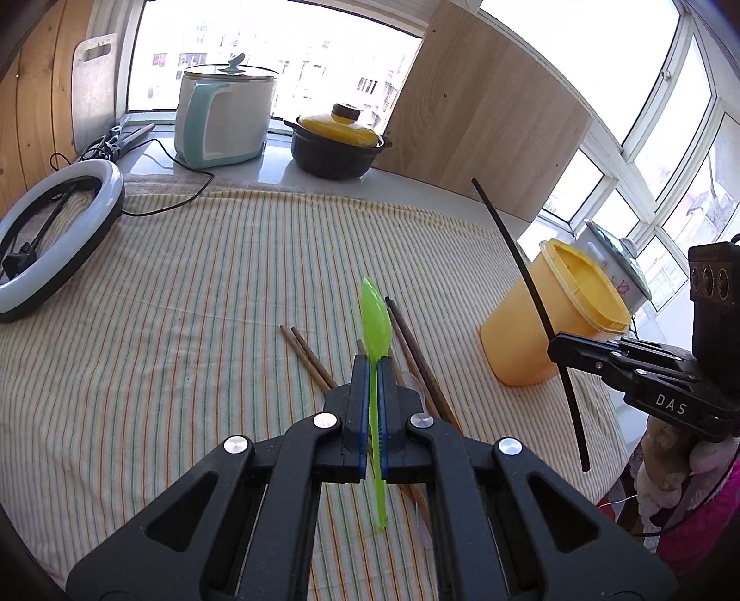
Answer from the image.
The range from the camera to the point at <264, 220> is 32.2 centimeters.
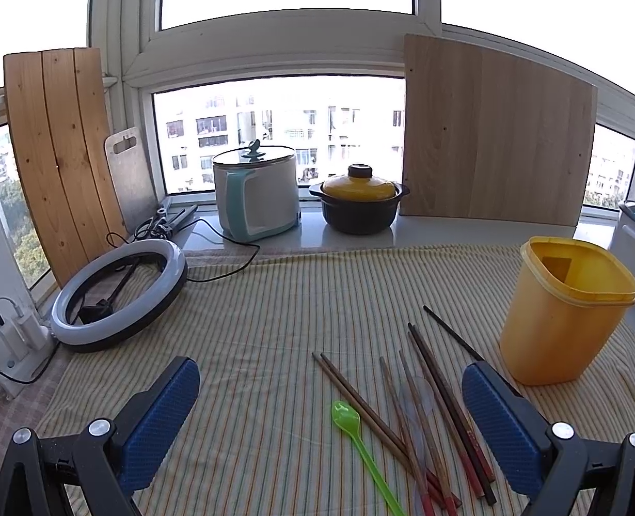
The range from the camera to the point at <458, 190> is 67.4 centimeters.
